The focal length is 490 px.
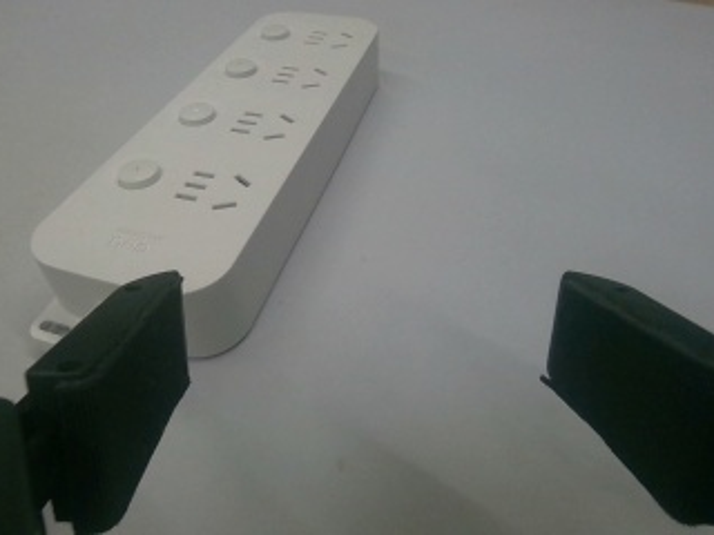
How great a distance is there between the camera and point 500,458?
132 mm

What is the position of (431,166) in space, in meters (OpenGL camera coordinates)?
(0.033, 0.046, -0.223)

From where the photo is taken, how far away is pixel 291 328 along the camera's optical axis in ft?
0.517

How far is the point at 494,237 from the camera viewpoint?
0.192 m

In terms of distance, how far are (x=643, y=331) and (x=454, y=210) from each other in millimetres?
129

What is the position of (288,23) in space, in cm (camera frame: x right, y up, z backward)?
(-3.7, 13.3, -26.0)

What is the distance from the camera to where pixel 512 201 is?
0.208 metres

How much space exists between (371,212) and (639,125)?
5.99 inches

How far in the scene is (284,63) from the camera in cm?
22.5

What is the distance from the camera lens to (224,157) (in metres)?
0.168

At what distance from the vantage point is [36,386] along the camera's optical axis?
58 millimetres

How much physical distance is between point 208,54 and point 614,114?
0.236m

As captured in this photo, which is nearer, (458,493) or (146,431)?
(146,431)

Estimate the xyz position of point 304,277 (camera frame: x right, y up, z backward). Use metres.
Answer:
(-0.019, -0.004, -0.173)

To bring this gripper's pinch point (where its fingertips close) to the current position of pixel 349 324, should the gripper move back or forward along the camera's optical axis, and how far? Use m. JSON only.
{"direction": "forward", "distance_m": 0.047}

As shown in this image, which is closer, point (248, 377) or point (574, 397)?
point (574, 397)

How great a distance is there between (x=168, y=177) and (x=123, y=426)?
11.2cm

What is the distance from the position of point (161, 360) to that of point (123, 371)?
0.041ft

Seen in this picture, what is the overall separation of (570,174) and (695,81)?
0.133 metres

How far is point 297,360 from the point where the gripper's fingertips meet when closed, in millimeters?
46

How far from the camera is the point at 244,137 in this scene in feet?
0.584

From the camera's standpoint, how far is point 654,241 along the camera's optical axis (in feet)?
0.635

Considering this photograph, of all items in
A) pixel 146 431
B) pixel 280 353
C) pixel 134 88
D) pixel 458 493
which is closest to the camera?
pixel 146 431

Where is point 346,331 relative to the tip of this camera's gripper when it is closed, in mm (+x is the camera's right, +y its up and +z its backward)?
(-2, -14, -45)

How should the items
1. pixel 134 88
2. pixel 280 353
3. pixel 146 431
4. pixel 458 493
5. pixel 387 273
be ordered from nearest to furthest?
pixel 146 431, pixel 458 493, pixel 280 353, pixel 387 273, pixel 134 88

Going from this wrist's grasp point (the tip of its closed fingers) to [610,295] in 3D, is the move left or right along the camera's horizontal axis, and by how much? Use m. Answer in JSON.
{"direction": "right", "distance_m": 0.045}

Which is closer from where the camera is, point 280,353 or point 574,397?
point 574,397
